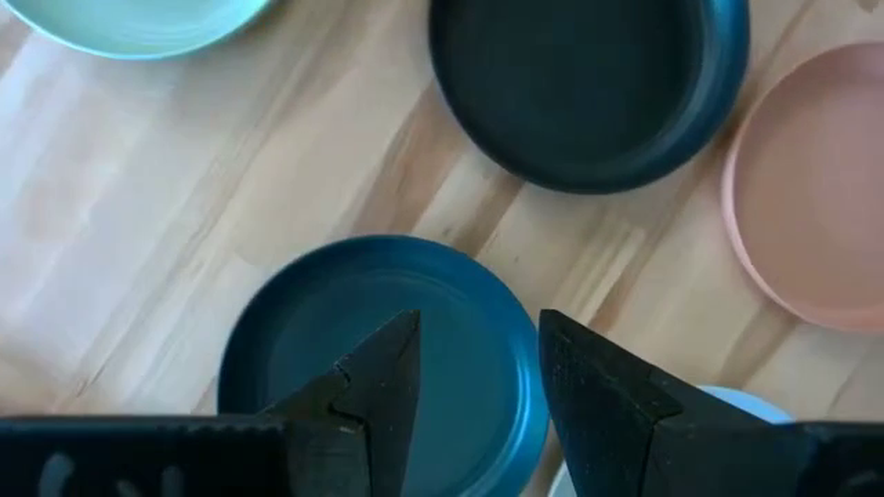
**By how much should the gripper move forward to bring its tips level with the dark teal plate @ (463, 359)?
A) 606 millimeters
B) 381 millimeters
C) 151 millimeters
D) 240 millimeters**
C) 151 millimeters

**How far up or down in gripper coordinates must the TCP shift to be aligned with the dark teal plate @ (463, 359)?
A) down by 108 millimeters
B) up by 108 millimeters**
A) down by 108 millimeters

